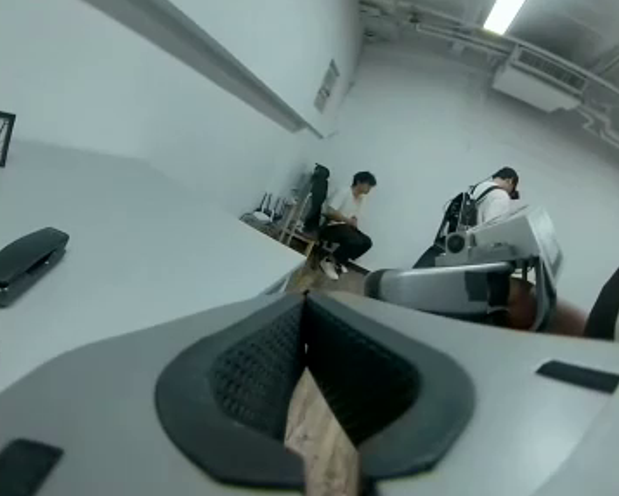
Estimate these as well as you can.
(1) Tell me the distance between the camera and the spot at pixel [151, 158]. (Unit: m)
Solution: approx. 1.19 m
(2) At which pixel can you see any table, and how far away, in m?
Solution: [136, 238], 0.57 m
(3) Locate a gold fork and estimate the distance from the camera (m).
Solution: I don't see a gold fork.
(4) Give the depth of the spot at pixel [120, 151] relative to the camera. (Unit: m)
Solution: approx. 1.00 m
